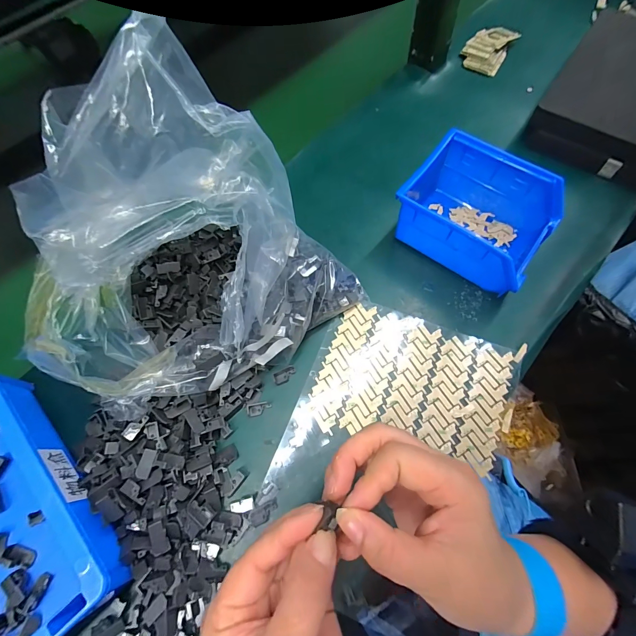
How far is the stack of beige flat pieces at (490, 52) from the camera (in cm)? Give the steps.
Endpoints: (502, 26), (472, 71)
True size: about 7.8 cm
Size in pixels = sqrt((502 - 472)^2 + (71 - 26)^2) = 54 px
Focal length: about 320 px
Depth = focal length * true size / size in pixels = 320 * 7.8 / 54 = 46.2 cm
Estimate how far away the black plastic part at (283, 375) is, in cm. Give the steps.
Endpoints: (274, 381), (295, 370)
True size: about 2.3 cm
Size in pixels = sqrt((295 - 274)^2 + (381 - 370)^2) = 24 px
Depth = focal length * true size / size in pixels = 320 * 2.3 / 24 = 30.7 cm
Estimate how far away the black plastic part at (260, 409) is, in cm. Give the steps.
Endpoints: (246, 411), (271, 406)
True size: about 2.3 cm
Size in pixels = sqrt((271 - 246)^2 + (411 - 406)^2) = 25 px
Depth = focal length * true size / size in pixels = 320 * 2.3 / 25 = 29.4 cm
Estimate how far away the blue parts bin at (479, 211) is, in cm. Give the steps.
Endpoints: (414, 173), (540, 246)
True size: about 14.6 cm
Size in pixels = sqrt((540 - 414)^2 + (246 - 173)^2) = 146 px
Depth = focal length * true size / size in pixels = 320 * 14.6 / 146 = 32.0 cm
